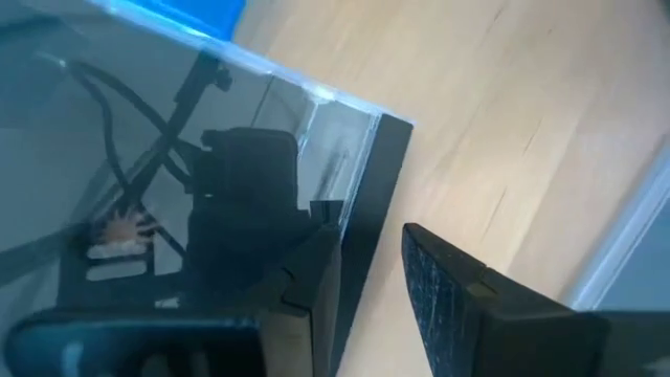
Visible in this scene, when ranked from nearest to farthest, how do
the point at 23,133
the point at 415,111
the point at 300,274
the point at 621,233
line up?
the point at 300,274, the point at 23,133, the point at 415,111, the point at 621,233

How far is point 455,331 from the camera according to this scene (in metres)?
0.069

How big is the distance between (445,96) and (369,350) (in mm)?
97

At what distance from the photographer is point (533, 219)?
13.9cm

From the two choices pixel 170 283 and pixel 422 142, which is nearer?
pixel 170 283

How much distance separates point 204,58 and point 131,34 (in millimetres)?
22

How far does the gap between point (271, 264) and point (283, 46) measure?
7.2cm

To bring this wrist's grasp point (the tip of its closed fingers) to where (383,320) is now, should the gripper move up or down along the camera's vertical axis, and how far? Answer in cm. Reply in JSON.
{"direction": "down", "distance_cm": 2.9}

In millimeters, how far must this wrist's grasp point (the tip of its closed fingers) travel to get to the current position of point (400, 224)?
21

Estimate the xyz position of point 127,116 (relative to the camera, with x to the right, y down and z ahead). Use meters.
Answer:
(-0.062, -0.022, 0.102)

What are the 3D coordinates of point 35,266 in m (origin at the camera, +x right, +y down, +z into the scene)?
(-0.085, 0.022, 0.096)

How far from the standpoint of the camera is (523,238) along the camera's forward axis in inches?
5.42

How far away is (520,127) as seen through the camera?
0.450 feet

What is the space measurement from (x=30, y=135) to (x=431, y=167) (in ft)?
0.416

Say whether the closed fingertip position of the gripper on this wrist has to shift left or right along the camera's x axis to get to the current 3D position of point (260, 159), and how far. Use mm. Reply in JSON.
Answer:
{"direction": "left", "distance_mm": 34}

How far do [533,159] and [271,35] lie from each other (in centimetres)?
11.3

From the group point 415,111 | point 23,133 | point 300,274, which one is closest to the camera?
point 300,274

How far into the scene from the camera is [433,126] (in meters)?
0.127

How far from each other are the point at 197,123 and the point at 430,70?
3.34 inches

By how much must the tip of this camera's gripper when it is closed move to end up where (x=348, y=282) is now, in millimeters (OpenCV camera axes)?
(-6, 14, 8)

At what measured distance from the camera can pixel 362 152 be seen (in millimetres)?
119

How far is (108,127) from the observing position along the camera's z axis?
0.101 metres

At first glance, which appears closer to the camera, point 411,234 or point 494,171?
point 411,234

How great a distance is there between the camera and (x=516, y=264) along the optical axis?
0.449 ft

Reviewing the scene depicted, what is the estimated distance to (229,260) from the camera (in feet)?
0.359

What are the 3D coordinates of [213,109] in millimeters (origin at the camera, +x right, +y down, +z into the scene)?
(-38, -25, 107)

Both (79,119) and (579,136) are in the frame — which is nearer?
(79,119)
